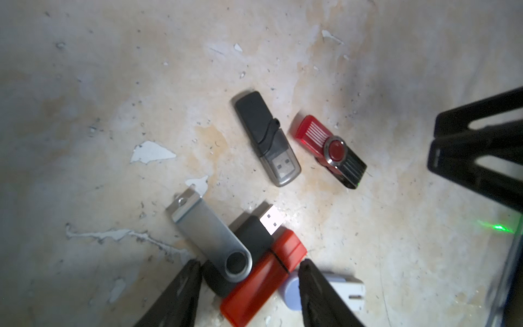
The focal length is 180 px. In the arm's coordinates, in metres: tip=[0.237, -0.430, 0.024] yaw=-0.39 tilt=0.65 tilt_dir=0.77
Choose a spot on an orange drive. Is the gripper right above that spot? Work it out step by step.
Orange drive: pixel (263, 279)
Spot straight below the gripper: (254, 266)
Error right in the picture ≈ 0.005 m
Error up in the picture ≈ -0.007 m
Picture right, in the arm's axes = (cos(yaw), sin(yaw)) = (cos(-0.39), sin(-0.39)) = (0.925, -0.380)
Picture up, in the arm's axes = (-sin(yaw), cos(yaw)) = (0.380, 0.925)
Move = error right · picture right + error up · picture up = 0.005 · (0.925, -0.380) + (-0.007) · (0.380, 0.925) = (0.002, -0.008) m
New position = tip + move = (0.237, -0.430) + (0.002, -0.008) = (0.239, -0.438) m
Distance to move = √(0.002² + (-0.008)²) = 0.008 m
Lined up (within 0.02 m)? 0.008 < 0.02, so yes
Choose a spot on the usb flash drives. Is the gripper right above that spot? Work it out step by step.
Usb flash drives: pixel (266, 135)
Spot straight below the gripper: (254, 266)
Error right in the picture ≈ 0.007 m
Error up in the picture ≈ 0.067 m
Picture right, in the arm's axes = (cos(yaw), sin(yaw)) = (cos(-0.39), sin(-0.39)) = (0.925, -0.380)
Picture up, in the arm's axes = (-sin(yaw), cos(yaw)) = (0.380, 0.925)
Move = error right · picture right + error up · picture up = 0.007 · (0.925, -0.380) + 0.067 · (0.380, 0.925) = (0.032, 0.059) m
New position = tip + move = (0.237, -0.430) + (0.032, 0.059) = (0.269, -0.371) m
Distance to move = √(0.032² + 0.059²) = 0.067 m
Lined up (within 0.02 m)? 0.067 ≥ 0.02, so no
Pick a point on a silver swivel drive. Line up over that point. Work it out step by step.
Silver swivel drive: pixel (209, 232)
Spot straight below the gripper: (254, 266)
Error right in the picture ≈ -0.023 m
Error up in the picture ≈ 0.017 m
Picture right, in the arm's axes = (cos(yaw), sin(yaw)) = (cos(-0.39), sin(-0.39)) = (0.925, -0.380)
Picture up, in the arm's axes = (-sin(yaw), cos(yaw)) = (0.380, 0.925)
Move = error right · picture right + error up · picture up = -0.023 · (0.925, -0.380) + 0.017 · (0.380, 0.925) = (-0.015, 0.024) m
New position = tip + move = (0.237, -0.430) + (-0.015, 0.024) = (0.222, -0.406) m
Distance to move = √((-0.015)² + 0.024²) = 0.028 m
Lined up already (within 0.02 m)? 0.028 ≥ 0.02, so no
